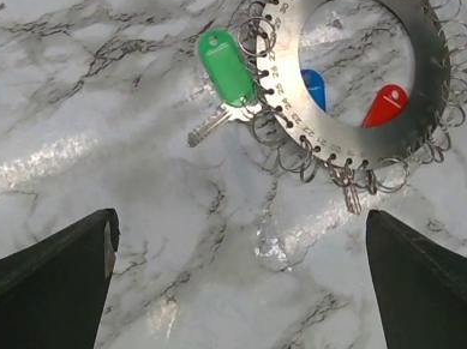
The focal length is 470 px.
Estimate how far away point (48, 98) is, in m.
0.257
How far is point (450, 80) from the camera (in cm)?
32.1
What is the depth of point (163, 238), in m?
0.274
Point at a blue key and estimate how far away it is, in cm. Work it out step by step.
Pixel: (313, 82)
Opposite edges: (308, 69), (326, 106)
Apparent span = sqrt((326 - 308)^2 + (106 - 69)^2) = 41 px
True span ≈ 2.5 cm
Depth = focal length * true span / apparent span = 470 * 2.5 / 41 = 28.7 cm
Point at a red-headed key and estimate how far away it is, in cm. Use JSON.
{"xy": [391, 100], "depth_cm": 31.1}
